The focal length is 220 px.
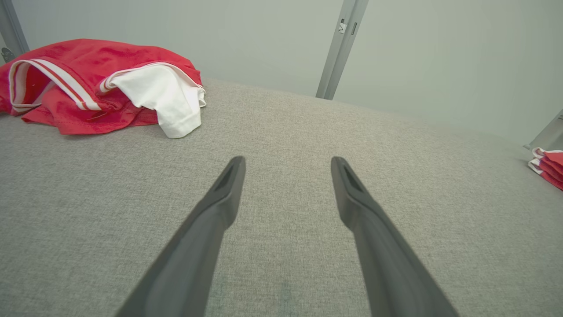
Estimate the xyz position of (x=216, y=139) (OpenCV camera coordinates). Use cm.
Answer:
(-7.9, -1.4, 26.2)

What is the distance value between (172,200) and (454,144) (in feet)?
1.52

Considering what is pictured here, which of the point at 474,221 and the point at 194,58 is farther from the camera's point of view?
the point at 194,58

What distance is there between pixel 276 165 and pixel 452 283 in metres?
0.20

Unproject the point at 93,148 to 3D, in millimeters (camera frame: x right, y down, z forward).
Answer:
(-195, -2, 217)

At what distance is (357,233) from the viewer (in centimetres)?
7.5

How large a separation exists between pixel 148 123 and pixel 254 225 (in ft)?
0.61

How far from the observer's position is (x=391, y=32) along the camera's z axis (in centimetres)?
65.5

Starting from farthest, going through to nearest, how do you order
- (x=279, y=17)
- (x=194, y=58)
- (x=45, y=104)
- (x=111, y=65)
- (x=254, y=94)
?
(x=194, y=58)
(x=279, y=17)
(x=254, y=94)
(x=111, y=65)
(x=45, y=104)

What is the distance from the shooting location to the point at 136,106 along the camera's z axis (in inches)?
9.52

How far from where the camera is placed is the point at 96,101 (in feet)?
0.76

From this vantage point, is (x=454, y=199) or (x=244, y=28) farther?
(x=244, y=28)

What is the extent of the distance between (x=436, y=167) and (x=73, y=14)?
101.5 centimetres

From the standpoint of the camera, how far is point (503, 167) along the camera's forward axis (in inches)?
14.19

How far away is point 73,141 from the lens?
0.721ft

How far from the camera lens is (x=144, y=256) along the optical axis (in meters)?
0.15

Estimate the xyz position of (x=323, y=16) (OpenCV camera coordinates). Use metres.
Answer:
(0.124, -0.395, 0.624)

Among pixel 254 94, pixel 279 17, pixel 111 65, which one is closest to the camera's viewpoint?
pixel 111 65

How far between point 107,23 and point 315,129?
2.469ft

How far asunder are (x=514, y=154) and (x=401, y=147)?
0.33 metres

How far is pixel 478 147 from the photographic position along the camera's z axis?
40.8cm

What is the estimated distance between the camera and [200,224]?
2.72 inches

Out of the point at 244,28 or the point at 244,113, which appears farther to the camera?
the point at 244,28
